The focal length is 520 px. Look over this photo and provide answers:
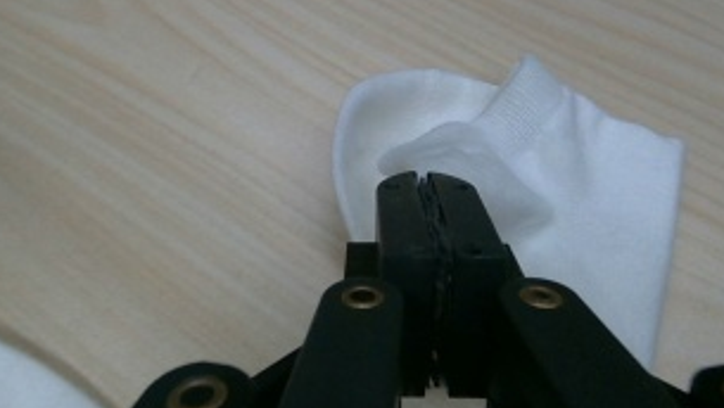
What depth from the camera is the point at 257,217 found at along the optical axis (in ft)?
0.490

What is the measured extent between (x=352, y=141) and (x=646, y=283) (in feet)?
0.280

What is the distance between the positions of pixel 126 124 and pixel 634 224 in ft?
0.498

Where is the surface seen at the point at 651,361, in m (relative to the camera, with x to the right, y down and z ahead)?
(0.072, 0.039, 0.127)

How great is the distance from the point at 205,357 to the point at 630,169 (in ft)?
0.417

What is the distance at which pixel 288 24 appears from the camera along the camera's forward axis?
18.0cm

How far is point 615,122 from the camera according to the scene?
15.8 cm

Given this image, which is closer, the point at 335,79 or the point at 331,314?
the point at 331,314

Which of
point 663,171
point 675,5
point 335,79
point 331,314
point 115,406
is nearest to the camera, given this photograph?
point 331,314

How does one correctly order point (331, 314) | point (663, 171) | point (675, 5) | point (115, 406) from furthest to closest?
1. point (675, 5)
2. point (663, 171)
3. point (115, 406)
4. point (331, 314)

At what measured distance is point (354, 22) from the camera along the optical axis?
0.182m

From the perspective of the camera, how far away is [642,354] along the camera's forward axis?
12.3 cm

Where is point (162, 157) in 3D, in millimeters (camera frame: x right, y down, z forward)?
(-60, -14, 156)

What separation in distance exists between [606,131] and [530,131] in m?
0.029

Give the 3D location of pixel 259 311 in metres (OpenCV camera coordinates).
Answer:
(-0.027, 0.028, 0.138)

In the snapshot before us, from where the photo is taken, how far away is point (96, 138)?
0.518ft

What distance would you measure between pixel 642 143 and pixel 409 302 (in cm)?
11.3

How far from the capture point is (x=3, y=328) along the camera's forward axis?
0.134m

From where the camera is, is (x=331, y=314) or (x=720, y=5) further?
(x=720, y=5)

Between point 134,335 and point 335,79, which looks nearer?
point 134,335

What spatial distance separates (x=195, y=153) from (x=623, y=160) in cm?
12.7

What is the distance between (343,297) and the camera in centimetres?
7.1

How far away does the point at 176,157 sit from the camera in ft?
0.513
